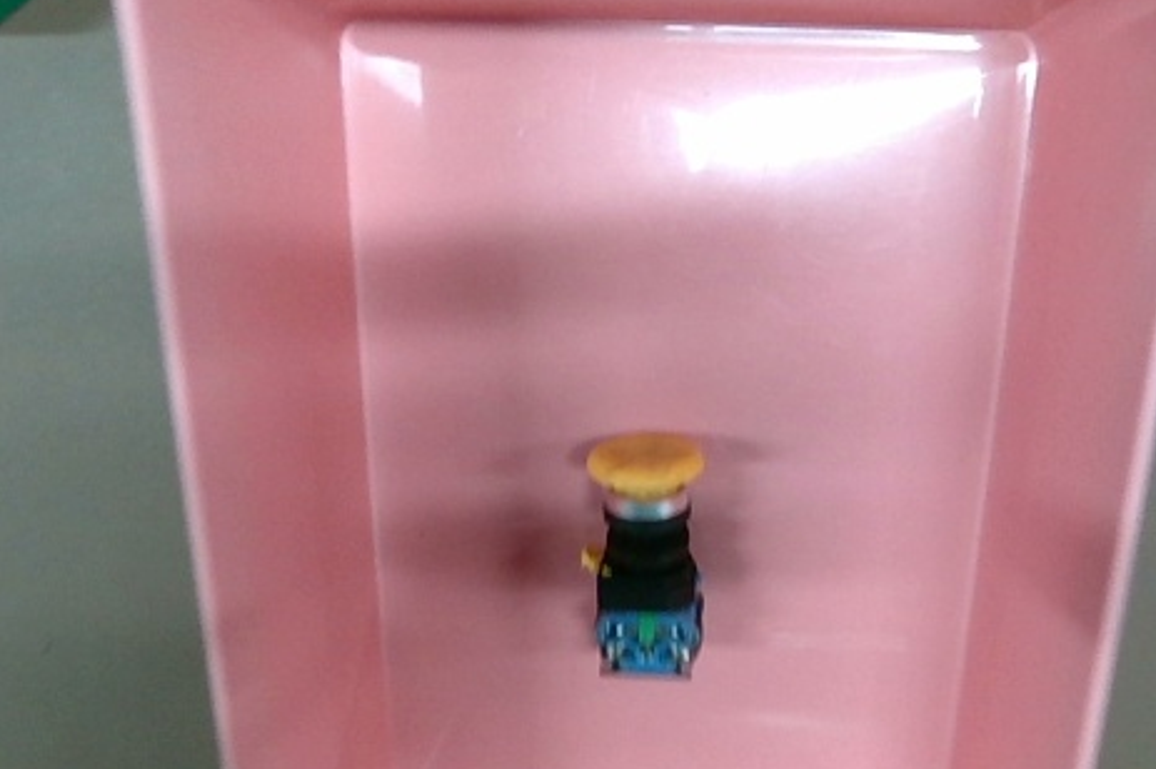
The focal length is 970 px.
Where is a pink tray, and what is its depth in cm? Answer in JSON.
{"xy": [822, 188], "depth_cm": 30.5}
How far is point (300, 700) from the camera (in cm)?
31.3
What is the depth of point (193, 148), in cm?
24.2
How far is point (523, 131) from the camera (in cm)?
30.6
